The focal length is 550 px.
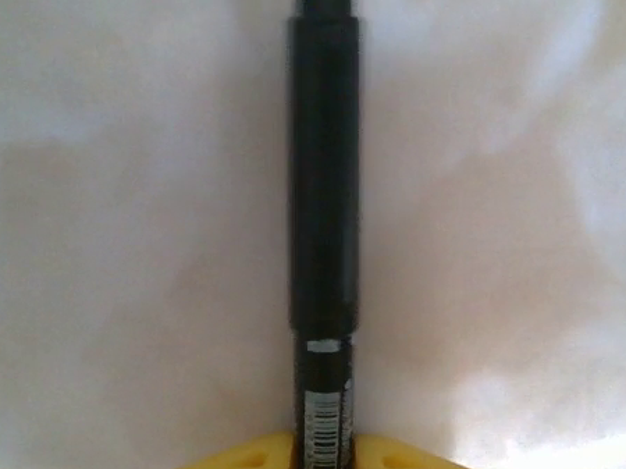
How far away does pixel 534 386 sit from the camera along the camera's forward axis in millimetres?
88

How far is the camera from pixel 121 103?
0.08 m

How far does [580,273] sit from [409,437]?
0.04 meters

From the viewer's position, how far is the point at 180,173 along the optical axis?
80mm

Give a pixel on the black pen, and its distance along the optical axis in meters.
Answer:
[323,174], 0.072 meters

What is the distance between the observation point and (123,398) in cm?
8.9

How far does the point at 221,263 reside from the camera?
0.08 metres

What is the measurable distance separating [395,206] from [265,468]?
42 millimetres

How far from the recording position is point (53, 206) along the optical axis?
81mm

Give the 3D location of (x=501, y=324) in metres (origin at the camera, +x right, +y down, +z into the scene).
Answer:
(0.030, 0.014, 0.085)

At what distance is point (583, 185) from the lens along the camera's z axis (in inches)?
3.15

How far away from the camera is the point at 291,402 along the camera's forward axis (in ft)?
0.29

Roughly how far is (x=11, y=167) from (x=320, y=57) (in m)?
0.05

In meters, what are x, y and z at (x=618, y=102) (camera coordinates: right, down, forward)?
(0.043, -0.019, 0.077)
